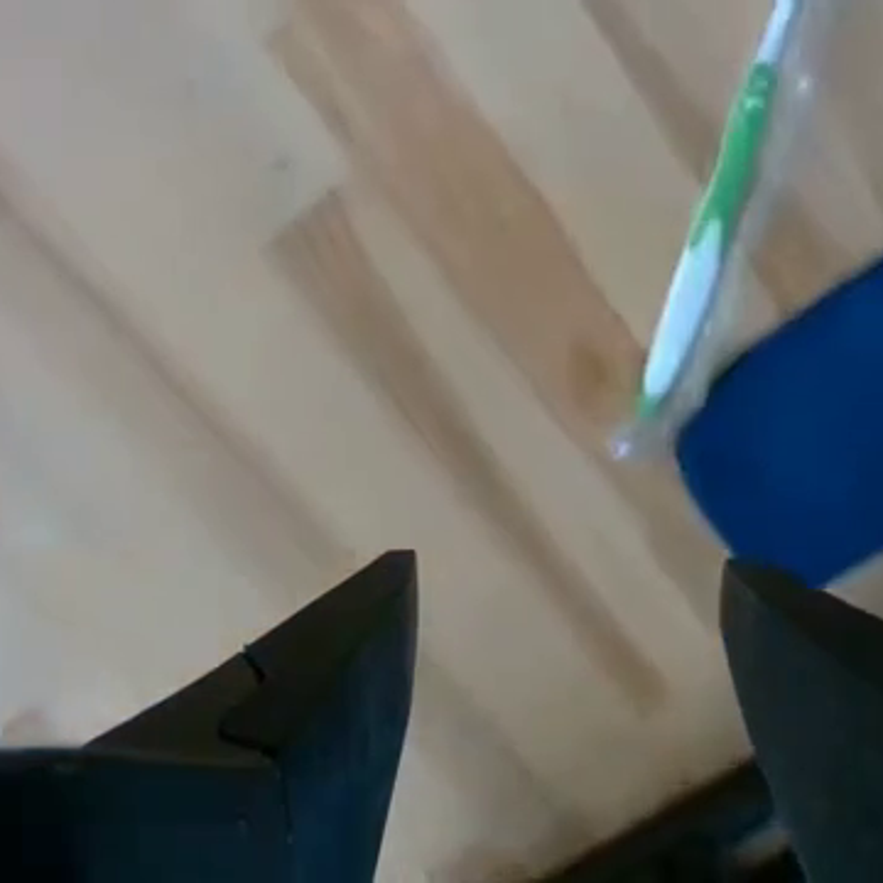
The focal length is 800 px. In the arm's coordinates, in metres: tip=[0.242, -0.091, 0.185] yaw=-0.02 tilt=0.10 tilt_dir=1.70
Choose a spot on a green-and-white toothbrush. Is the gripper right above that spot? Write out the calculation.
Green-and-white toothbrush: pixel (712, 234)
Going straight down, the gripper lands at: (538, 378)
Error right in the image: about 0.059 m
Error up in the image: about 0.050 m
Image right, in the arm's axes = (cos(yaw), sin(yaw)) = (cos(-0.02), sin(-0.02)) = (1.000, -0.020)
Image up, in the arm's axes = (-sin(yaw), cos(yaw)) = (0.020, 1.000)
Move = error right * image right + error up * image up = 0.059 * (1.000, -0.020) + 0.050 * (0.020, 1.000) = (0.060, 0.049) m
New position = tip + move = (0.242, -0.091) + (0.060, 0.049) = (0.302, -0.042) m
Distance to move = sqrt(0.060^2 + 0.049^2) = 0.077 m
Lined up (within 0.02 m)? 0.077 >= 0.02, so no
